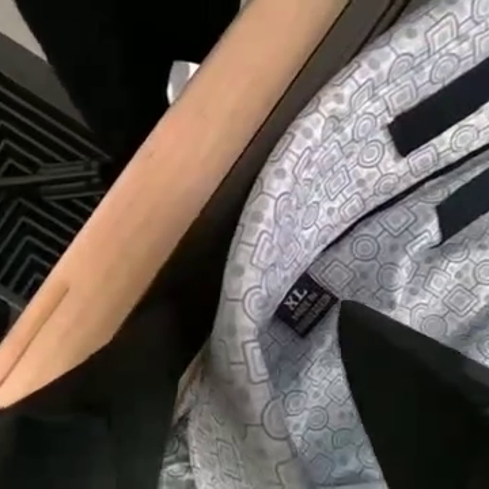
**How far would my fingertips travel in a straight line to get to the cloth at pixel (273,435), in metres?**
It's 0.03 metres.

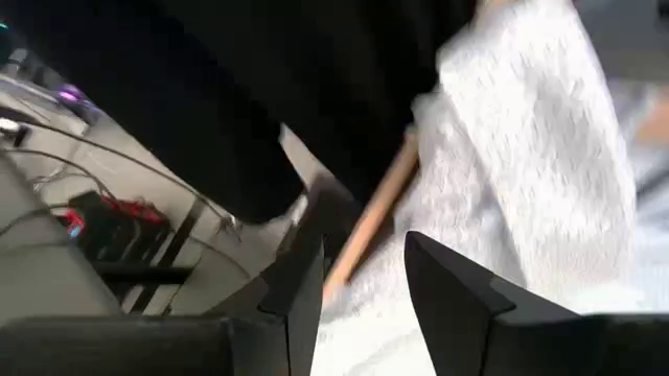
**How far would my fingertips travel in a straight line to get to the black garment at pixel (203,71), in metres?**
It's 0.18 metres.

